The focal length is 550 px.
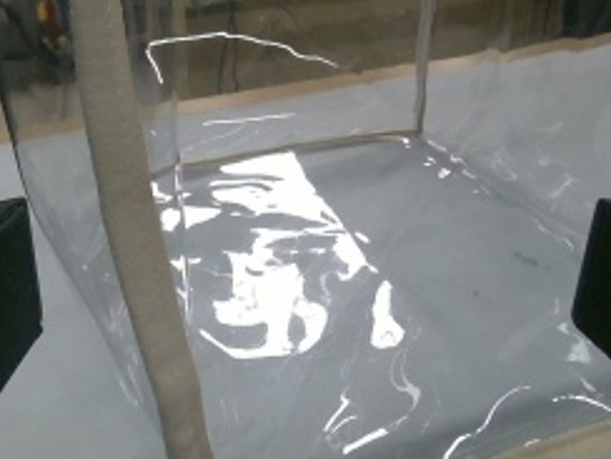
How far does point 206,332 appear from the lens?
0.724 ft

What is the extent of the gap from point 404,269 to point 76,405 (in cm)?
15.0

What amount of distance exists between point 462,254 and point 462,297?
3.2 centimetres

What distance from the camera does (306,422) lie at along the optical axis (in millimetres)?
185

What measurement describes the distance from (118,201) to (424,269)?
0.186 m

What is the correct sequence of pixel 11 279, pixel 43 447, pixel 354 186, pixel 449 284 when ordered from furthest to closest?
pixel 354 186
pixel 449 284
pixel 43 447
pixel 11 279

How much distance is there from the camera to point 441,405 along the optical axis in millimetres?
190

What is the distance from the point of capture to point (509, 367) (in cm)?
20.4

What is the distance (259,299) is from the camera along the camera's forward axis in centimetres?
23.8

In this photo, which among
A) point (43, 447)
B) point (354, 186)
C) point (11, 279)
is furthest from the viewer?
point (354, 186)

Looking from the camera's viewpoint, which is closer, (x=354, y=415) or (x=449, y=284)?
(x=354, y=415)

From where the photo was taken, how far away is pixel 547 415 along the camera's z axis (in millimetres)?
188

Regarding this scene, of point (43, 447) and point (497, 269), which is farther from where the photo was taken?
point (497, 269)

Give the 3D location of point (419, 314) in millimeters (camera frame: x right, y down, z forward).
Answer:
(46, 34, 228)

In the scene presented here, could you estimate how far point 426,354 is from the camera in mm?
209

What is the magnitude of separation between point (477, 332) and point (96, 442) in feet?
0.477

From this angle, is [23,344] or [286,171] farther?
[286,171]

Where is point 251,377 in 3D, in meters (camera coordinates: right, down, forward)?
(-0.020, 0.054, 0.201)

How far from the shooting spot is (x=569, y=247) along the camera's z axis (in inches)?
10.55

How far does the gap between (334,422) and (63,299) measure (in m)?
0.139

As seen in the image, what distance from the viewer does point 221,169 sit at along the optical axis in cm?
34.7

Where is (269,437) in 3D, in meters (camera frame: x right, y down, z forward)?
(-0.012, 0.068, 0.181)

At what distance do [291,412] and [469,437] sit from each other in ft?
0.187
